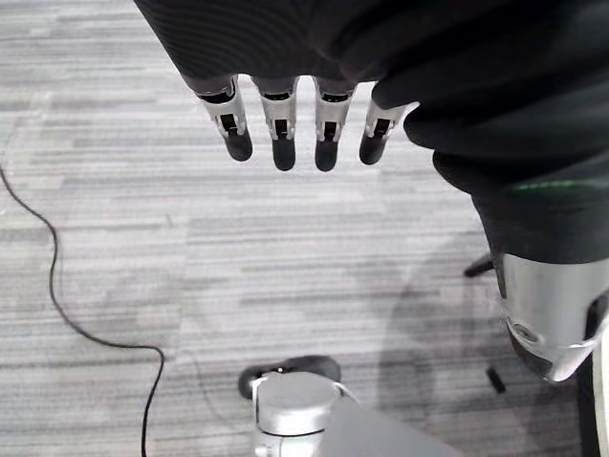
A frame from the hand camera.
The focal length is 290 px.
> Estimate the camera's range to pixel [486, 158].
Around 2.6 inches
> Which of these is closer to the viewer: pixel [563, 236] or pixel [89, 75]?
Pixel [563, 236]
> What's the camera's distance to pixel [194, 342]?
Around 20.0 inches
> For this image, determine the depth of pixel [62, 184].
Around 24.0 inches
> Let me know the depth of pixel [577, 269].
Around 3.4 inches
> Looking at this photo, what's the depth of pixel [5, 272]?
Around 21.2 inches
